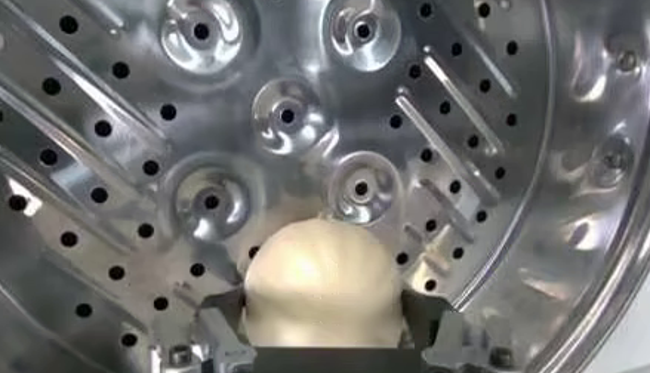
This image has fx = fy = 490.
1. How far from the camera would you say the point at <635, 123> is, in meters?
Maybe 0.214 m.
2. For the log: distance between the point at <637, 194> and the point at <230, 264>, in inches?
Looks like 7.0 in.
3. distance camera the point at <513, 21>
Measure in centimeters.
Roughly 24.1 cm from the viewpoint.
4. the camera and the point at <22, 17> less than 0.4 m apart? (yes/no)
Yes
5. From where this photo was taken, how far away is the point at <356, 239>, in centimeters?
The camera is 23.4 cm from the point at <356, 239>.
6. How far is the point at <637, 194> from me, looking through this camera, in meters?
Maybe 0.211 m.
